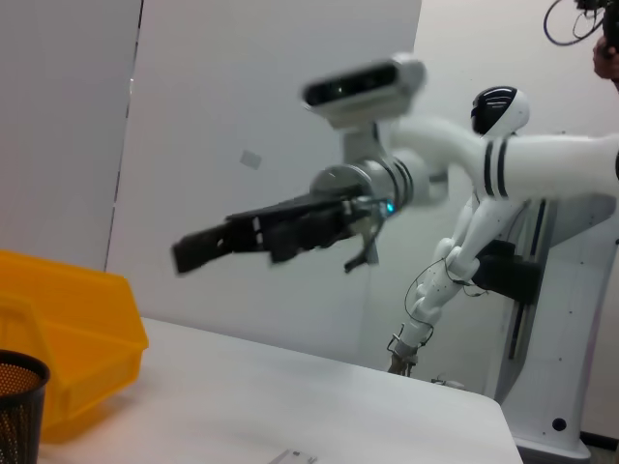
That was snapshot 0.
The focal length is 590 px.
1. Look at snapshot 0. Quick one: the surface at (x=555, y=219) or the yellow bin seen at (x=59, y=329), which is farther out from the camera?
surface at (x=555, y=219)
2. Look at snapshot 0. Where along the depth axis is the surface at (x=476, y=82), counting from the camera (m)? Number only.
2.55
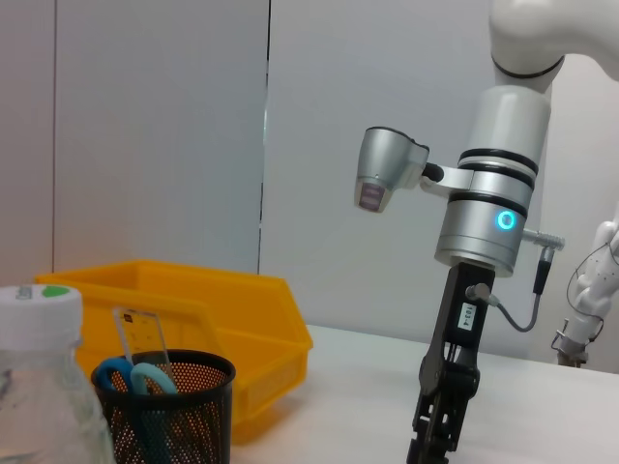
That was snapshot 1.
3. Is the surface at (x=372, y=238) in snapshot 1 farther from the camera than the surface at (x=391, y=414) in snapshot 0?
Yes.
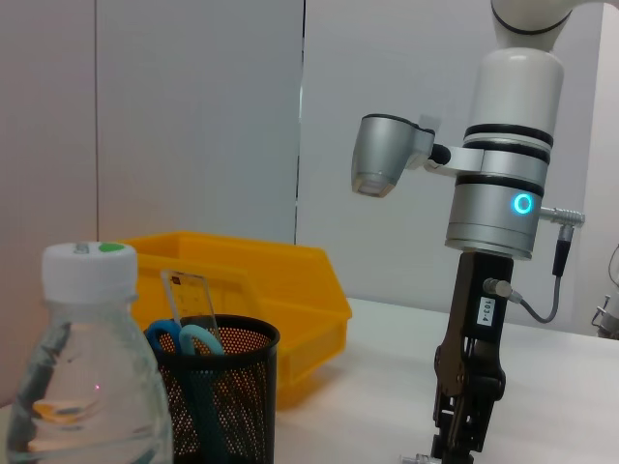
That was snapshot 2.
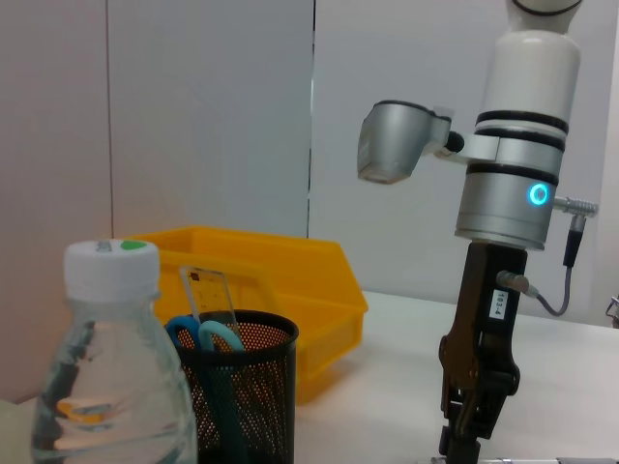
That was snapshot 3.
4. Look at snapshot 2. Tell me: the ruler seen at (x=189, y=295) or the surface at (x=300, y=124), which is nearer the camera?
ruler seen at (x=189, y=295)
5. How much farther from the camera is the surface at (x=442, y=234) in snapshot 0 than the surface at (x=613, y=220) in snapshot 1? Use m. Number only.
0.62
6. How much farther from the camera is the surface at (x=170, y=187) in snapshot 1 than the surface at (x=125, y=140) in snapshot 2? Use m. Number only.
0.12
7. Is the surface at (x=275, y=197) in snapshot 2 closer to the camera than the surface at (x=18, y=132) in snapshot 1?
No.
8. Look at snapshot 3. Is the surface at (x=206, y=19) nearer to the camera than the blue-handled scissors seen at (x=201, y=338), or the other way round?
blue-handled scissors seen at (x=201, y=338)
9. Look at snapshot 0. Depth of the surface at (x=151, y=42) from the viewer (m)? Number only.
0.87
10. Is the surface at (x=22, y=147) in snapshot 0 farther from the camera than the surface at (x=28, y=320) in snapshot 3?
Yes.
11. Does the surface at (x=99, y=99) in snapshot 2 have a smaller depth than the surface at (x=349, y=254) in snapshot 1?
Yes.
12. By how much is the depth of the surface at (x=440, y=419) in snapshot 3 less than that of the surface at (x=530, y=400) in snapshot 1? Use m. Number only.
0.15
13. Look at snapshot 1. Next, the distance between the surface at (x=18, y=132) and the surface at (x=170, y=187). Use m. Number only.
0.22
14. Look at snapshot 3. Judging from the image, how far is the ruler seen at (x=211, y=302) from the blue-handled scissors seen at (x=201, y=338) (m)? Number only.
0.02
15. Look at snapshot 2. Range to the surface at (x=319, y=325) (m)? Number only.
0.57
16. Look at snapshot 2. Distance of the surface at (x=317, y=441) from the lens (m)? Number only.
0.45
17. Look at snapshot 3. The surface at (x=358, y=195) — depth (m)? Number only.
0.89
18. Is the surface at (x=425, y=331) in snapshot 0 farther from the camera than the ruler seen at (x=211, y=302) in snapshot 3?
Yes.
